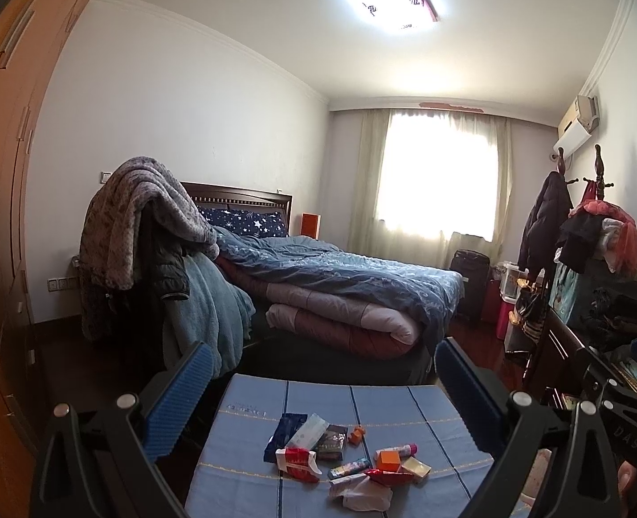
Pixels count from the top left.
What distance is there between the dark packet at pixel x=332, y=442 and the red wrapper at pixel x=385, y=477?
That's roughly 144 mm.
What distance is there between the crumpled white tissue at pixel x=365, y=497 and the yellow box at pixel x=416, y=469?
That's roughly 122 mm.
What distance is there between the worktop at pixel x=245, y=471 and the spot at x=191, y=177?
That's roughly 2293 mm.
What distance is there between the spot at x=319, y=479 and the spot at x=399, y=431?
That's roughly 223 mm.
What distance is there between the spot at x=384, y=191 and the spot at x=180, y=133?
That's roughly 2488 mm.
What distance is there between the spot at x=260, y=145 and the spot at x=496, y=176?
That's roughly 2725 mm.
